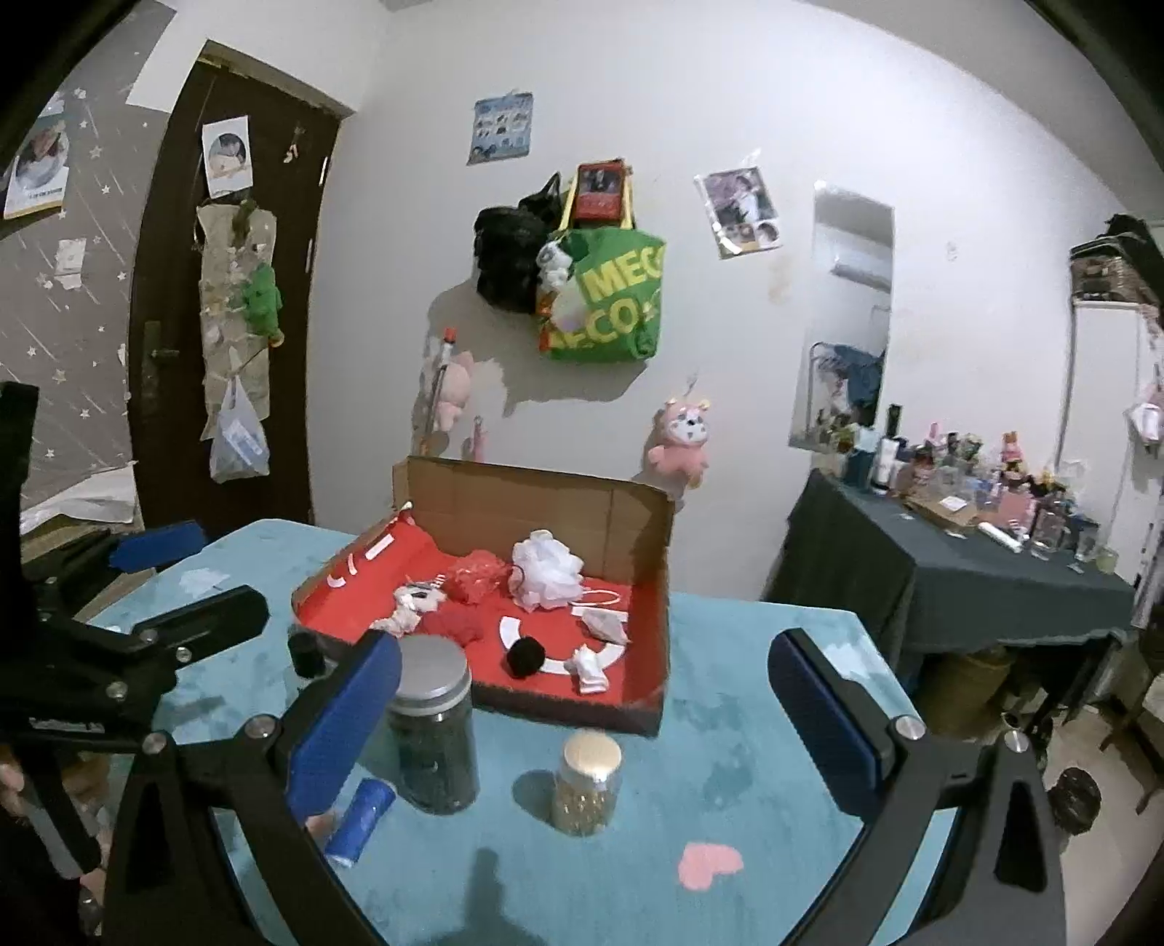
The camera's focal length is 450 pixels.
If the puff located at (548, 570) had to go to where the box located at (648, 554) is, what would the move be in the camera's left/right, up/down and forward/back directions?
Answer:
4.8 inches right, 0.4 inches up and 2.6 inches forward
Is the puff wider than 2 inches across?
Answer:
Yes
